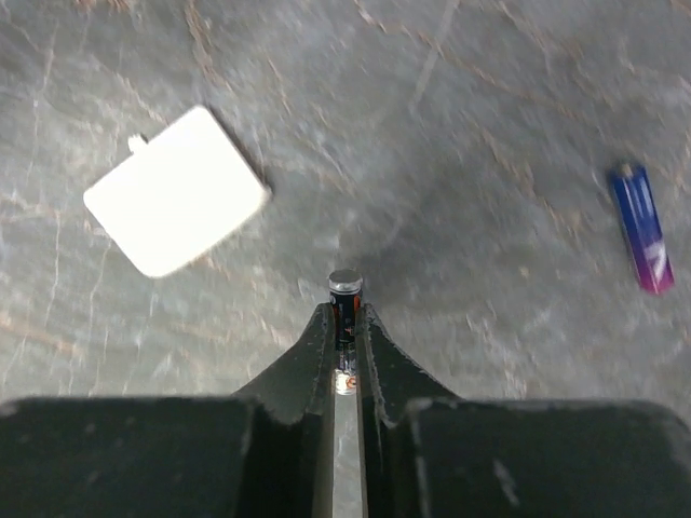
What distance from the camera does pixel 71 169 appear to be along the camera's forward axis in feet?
0.471

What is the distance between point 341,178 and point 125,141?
0.066 m

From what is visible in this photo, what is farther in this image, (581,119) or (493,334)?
(493,334)

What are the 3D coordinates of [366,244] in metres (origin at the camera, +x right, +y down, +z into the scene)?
(0.007, -0.005, 0.154)

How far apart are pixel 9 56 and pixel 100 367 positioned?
4.11 inches

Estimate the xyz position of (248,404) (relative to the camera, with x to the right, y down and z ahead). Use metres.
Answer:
(-0.008, 0.011, 0.036)

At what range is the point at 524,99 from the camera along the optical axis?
0.138m

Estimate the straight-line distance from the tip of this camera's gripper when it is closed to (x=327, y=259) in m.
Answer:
0.019

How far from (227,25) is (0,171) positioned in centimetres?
8.3

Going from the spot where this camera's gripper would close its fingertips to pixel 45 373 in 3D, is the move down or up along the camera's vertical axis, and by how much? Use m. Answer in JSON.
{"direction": "down", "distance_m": 0.025}

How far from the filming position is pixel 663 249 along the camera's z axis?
5.78 inches

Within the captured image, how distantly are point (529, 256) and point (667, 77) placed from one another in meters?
0.066

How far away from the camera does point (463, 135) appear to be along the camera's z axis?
0.141 meters

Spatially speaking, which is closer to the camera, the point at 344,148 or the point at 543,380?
the point at 344,148

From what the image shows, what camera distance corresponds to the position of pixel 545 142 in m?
0.142

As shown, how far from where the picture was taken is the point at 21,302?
0.160m

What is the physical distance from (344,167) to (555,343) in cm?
10.1

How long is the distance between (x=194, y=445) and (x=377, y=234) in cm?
12.4

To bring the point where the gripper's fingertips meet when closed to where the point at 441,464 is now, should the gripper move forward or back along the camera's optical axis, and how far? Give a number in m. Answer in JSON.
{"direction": "back", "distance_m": 0.117}

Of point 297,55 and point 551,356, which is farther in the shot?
point 551,356

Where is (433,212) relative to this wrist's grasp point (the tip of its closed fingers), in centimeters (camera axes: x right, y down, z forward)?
(2.8, -3.2, 0.1)

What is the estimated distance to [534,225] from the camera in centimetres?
15.2

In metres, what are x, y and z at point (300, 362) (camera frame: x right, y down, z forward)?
(-0.009, 0.021, 0.096)

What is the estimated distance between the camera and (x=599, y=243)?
155mm

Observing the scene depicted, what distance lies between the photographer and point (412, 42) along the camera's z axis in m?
0.131
